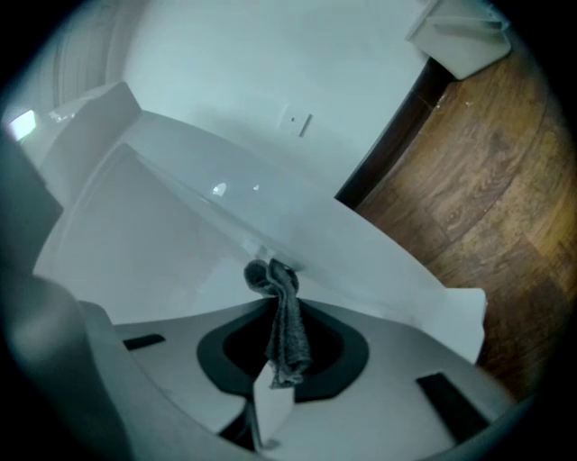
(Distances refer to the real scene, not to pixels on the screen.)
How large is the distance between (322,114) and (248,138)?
30.7cm

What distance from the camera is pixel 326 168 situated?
481 millimetres

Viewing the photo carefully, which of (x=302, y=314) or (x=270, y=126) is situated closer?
(x=302, y=314)

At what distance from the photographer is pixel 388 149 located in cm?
35.2

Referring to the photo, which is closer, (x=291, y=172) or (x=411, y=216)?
(x=411, y=216)

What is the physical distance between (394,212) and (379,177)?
8.06 inches

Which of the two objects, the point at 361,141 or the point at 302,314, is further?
the point at 361,141

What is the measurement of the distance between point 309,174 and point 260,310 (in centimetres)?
52.5

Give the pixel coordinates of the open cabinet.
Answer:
[152,242]

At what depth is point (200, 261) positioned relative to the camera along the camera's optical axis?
7.72 inches

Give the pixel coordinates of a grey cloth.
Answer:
(287, 338)

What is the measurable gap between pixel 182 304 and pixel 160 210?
0.175m

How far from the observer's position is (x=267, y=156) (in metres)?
0.523

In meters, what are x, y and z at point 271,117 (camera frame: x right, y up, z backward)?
(-0.059, 0.418, -0.420)

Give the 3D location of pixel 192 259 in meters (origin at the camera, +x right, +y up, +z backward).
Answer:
(-0.156, -0.049, -0.194)

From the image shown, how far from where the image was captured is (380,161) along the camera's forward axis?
1.269 ft

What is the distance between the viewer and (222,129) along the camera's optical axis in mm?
497

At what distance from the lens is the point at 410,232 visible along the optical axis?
212mm

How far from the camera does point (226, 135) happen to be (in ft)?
1.677
